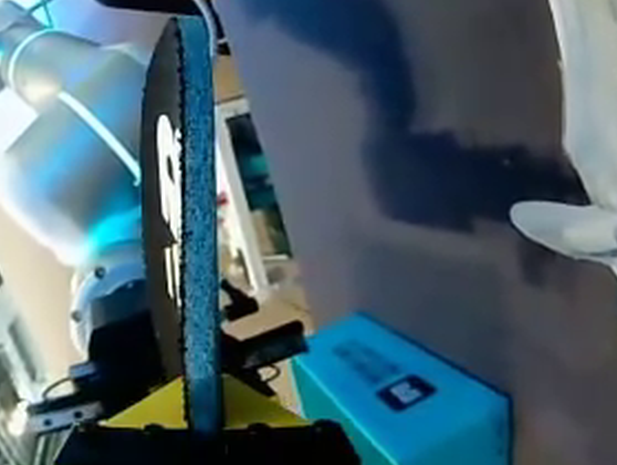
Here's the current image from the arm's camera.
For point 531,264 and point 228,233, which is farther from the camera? point 228,233
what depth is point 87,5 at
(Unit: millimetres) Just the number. 1758
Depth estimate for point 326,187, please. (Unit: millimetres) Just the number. 741
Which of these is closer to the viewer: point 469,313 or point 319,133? point 469,313
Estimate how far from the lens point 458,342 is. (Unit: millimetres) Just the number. 513
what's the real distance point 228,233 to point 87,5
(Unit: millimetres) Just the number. 1235
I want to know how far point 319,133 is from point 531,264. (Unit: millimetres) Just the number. 411
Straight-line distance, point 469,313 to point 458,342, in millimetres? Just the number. 51
